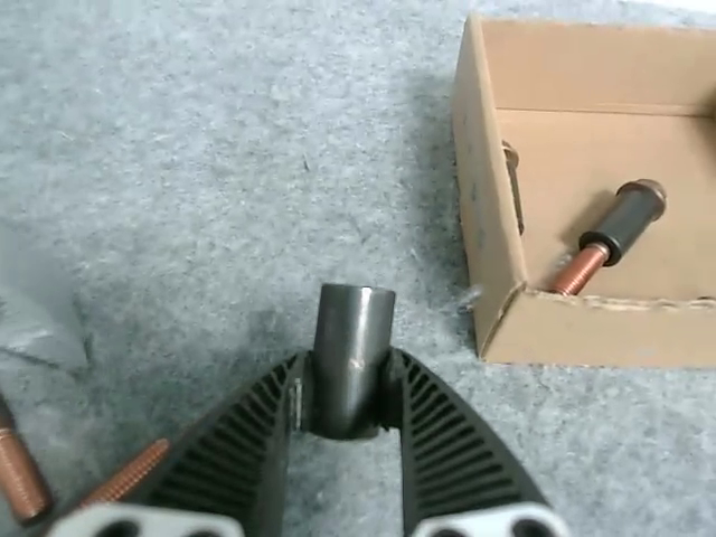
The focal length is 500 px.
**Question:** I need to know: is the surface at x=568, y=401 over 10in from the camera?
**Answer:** No.

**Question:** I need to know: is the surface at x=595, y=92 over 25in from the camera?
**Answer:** No.

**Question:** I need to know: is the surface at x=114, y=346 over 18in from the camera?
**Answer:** No.

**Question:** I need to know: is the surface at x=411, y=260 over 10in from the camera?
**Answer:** No.

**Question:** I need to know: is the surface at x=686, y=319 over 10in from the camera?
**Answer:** No.

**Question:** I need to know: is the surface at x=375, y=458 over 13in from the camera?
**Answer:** No.

